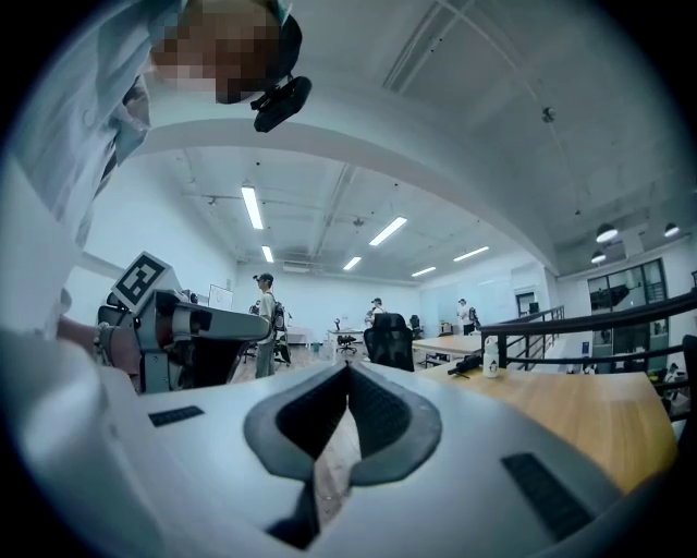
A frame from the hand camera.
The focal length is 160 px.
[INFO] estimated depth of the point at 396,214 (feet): 12.6
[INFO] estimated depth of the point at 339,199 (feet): 10.1
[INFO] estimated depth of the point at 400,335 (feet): 5.0
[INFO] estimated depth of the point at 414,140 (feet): 3.6
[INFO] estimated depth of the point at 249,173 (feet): 7.4
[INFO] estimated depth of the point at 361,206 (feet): 11.7
